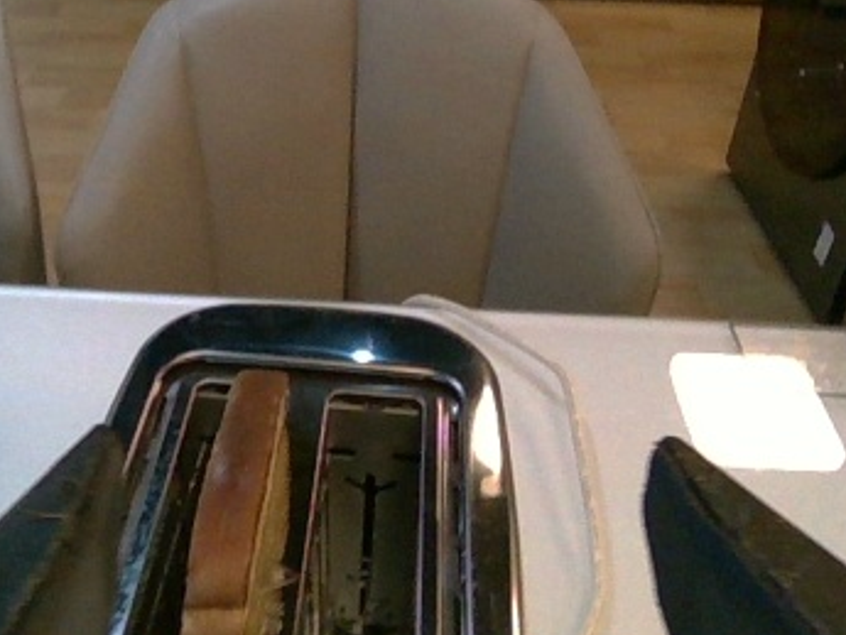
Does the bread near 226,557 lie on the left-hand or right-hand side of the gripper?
left
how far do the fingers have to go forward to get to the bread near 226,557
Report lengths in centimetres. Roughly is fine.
13 centimetres
